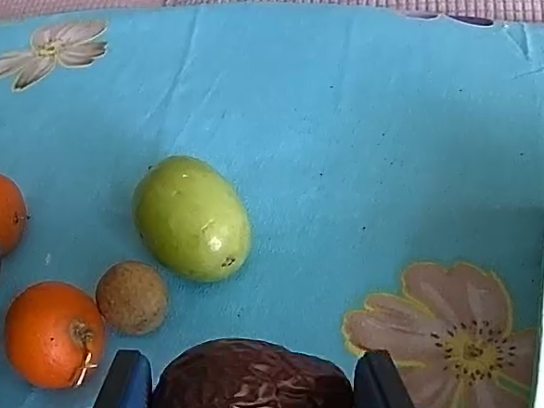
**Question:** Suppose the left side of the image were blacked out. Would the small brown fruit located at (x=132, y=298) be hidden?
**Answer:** yes

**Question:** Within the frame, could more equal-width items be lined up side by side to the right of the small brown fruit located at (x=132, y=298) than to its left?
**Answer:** yes

